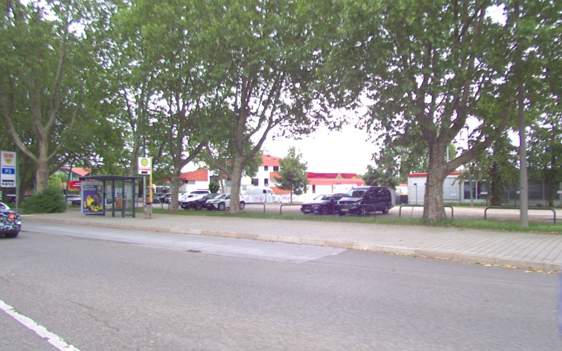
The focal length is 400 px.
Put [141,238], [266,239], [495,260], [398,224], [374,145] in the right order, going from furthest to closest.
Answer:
[374,145] > [398,224] > [141,238] > [266,239] > [495,260]

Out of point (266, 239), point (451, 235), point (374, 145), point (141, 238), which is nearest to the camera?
point (451, 235)

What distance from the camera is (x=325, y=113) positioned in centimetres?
3193

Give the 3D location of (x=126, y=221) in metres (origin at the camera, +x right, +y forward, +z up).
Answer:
(-7.69, 20.81, -2.24)

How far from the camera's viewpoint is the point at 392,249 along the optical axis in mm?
10738

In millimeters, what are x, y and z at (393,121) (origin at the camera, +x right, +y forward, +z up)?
(5186, 18223, 2409)

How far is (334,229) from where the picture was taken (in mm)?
14619

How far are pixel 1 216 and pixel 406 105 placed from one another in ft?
51.0

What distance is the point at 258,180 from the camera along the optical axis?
78.0 metres

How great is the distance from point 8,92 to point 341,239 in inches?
1333

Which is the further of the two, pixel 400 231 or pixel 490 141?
pixel 490 141

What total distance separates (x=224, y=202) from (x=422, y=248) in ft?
89.7

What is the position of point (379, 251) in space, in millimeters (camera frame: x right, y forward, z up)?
(2667, 10670, -1996)

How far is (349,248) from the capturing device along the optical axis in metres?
11.3

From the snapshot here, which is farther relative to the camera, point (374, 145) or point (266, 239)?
point (374, 145)

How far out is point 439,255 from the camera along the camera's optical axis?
32.1ft

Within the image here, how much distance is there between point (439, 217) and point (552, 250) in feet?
28.9

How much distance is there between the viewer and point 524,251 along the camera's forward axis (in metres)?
9.35

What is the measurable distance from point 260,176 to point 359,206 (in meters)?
53.4

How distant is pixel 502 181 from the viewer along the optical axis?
1415 inches

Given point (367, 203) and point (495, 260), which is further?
point (367, 203)

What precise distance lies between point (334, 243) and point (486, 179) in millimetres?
30900

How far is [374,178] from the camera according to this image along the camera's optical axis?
4273 centimetres
